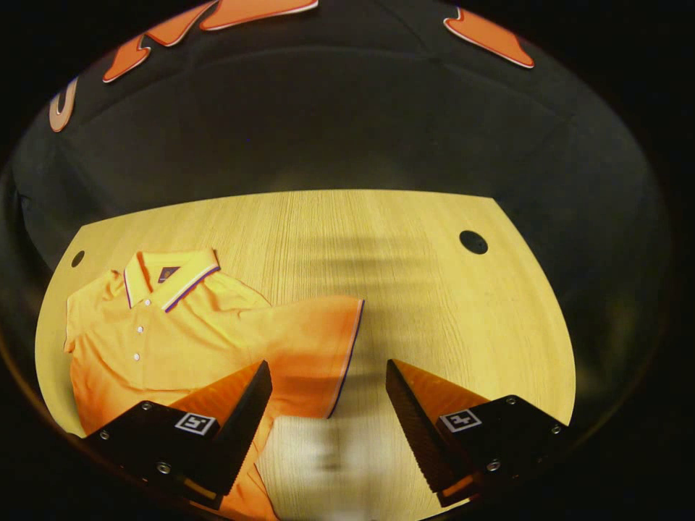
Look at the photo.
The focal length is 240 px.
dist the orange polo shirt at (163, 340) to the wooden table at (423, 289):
34 cm
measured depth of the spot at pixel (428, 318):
25 cm
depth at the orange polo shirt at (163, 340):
20 cm
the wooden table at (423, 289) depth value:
28 cm
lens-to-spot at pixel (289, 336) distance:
23 cm
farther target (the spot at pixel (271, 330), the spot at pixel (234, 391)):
the spot at pixel (271, 330)
